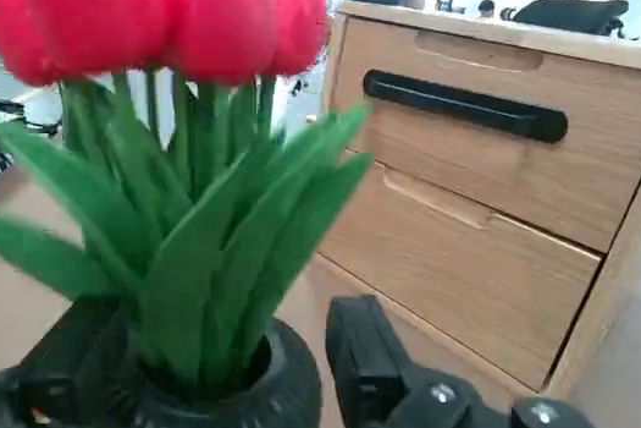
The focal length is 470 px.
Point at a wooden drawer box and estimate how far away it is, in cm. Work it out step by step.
Position in the image: (570, 186)
Endpoints: (458, 191), (514, 47)
Span in the image = √((514 − 458)² + (191 − 47)²) = 155 px
Real span ≈ 14.3 cm
Distance = focal length × real span / span in the image = 470 × 14.3 / 155 = 43.4 cm
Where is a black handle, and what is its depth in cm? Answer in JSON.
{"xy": [535, 122], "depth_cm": 39.9}
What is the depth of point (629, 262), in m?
0.378
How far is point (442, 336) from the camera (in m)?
0.505
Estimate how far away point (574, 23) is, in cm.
115.4
